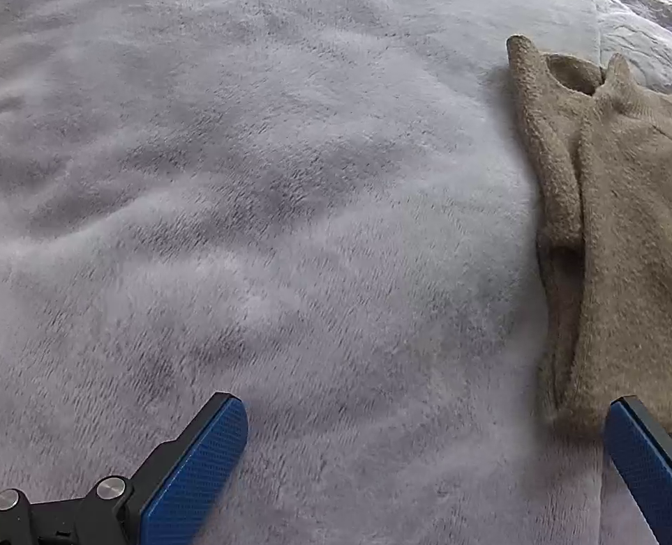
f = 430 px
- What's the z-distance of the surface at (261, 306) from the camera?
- It's 5.2 inches away.
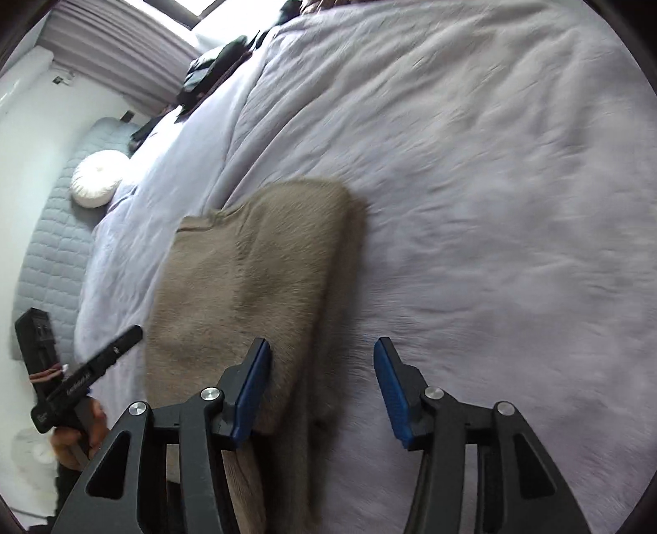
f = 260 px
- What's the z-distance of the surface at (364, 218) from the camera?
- It's 7.5 inches away.
